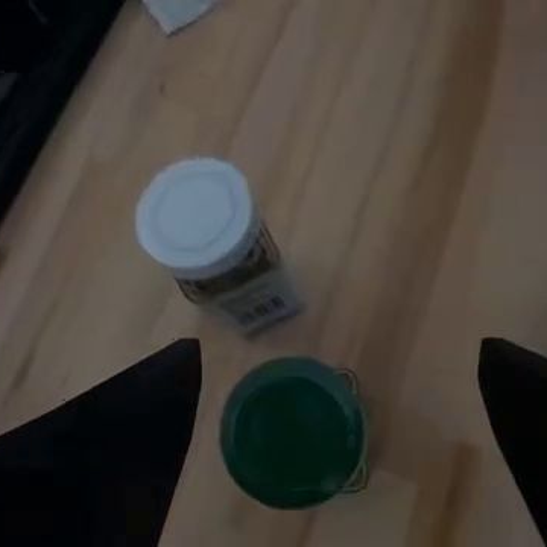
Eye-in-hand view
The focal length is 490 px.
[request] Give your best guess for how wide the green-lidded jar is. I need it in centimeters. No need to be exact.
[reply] 4 centimeters
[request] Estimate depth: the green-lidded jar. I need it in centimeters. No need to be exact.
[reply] 15 centimeters
